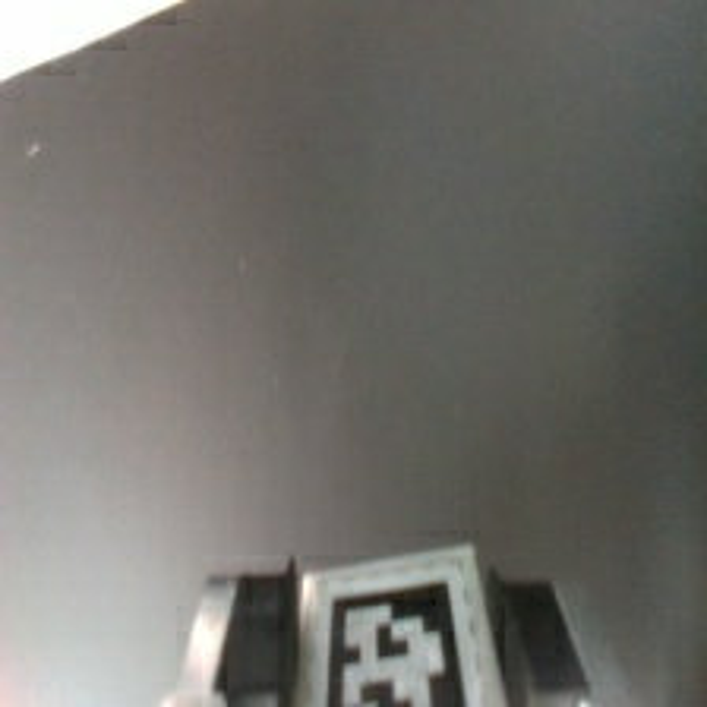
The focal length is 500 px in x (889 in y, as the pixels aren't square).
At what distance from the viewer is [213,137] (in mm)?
119

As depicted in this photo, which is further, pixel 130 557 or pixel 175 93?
pixel 130 557

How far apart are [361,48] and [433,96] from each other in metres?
0.02

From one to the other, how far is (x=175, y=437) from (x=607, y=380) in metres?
0.11

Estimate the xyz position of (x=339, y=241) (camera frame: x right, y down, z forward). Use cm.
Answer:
(-0.5, -1.5, 12.4)

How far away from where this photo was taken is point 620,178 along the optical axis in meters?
0.12

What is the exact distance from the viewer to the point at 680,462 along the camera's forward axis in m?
0.13

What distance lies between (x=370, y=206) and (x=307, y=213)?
16mm

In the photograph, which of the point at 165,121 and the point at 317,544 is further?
the point at 317,544

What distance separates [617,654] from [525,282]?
2.77 inches

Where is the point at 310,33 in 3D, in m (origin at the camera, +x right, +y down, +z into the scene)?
(-0.011, -0.041, 0.115)

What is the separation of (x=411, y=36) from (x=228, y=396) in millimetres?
69

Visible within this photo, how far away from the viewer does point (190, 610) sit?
0.473 ft

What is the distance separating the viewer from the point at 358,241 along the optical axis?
123mm

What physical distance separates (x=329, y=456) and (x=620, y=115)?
0.09 m

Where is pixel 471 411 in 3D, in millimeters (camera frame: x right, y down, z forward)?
(30, 10, 131)

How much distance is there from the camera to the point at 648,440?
0.13 metres

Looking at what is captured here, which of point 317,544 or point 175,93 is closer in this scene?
point 175,93

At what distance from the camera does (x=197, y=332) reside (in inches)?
5.07

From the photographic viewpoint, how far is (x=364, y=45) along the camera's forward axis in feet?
0.38

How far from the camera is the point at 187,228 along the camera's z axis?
12.4cm
